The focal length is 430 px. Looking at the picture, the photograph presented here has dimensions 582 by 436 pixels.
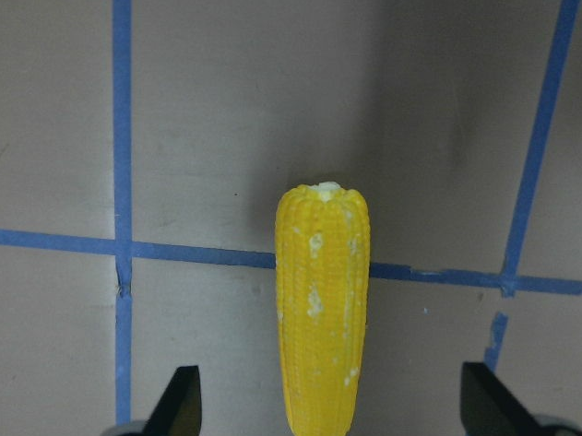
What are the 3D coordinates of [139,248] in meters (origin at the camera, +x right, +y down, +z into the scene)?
(-0.090, 0.018, 0.256)

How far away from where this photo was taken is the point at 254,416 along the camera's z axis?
0.286 meters

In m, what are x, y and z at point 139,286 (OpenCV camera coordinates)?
(-0.092, 0.042, 0.262)

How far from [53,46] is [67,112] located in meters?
0.034

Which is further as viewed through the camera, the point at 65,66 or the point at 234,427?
the point at 234,427

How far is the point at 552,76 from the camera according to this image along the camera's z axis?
0.234m

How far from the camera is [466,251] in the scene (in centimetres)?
25.9

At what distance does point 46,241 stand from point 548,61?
0.303 metres

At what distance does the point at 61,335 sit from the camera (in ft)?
0.884

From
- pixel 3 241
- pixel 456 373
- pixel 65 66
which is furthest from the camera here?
pixel 456 373

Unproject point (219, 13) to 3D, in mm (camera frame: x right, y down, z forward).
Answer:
(-37, -107, 224)

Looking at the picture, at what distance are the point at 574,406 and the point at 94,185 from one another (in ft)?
1.123

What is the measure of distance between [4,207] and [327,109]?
7.67 inches

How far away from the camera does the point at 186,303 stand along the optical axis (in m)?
0.265

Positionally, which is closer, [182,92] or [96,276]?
[182,92]

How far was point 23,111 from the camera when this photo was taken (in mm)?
235

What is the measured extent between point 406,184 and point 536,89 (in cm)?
8.7

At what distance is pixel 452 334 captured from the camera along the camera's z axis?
0.895 feet

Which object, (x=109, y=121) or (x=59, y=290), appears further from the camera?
(x=59, y=290)

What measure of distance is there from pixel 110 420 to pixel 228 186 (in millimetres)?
180

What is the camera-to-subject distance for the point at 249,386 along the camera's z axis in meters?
0.281

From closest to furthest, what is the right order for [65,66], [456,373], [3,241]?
[65,66] < [3,241] < [456,373]

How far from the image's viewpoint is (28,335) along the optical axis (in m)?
0.269
